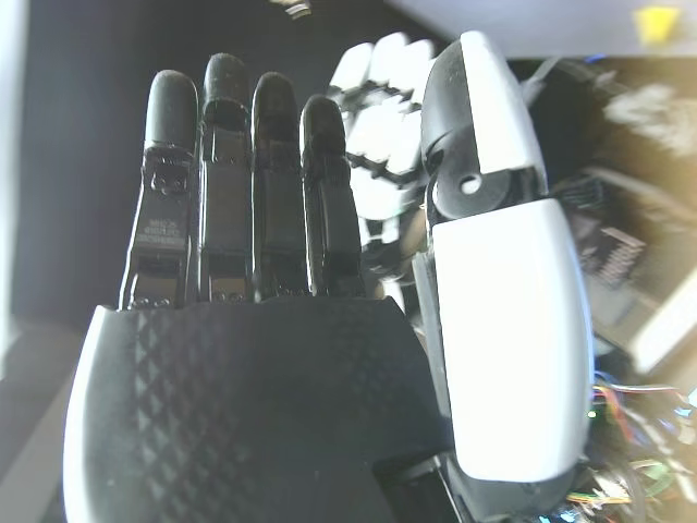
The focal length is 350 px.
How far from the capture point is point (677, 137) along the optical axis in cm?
83.5

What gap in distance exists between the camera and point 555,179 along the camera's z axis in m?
1.579
